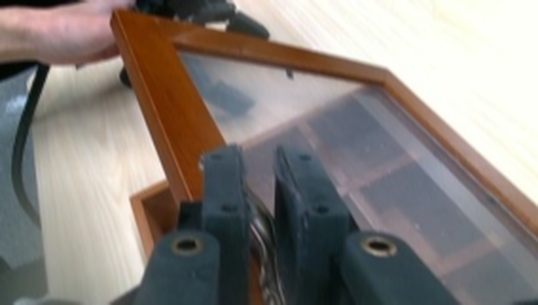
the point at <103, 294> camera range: 29 centimeters.
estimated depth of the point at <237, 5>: 48 centimeters.
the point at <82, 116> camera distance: 41 centimeters.
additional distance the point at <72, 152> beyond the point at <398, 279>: 31 centimeters.
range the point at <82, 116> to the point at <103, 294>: 20 centimeters.
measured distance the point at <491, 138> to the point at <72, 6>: 35 centimeters.
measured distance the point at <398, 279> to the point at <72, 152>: 38 centimeters.
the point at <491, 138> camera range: 32 centimeters.
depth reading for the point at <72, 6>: 33 centimeters.
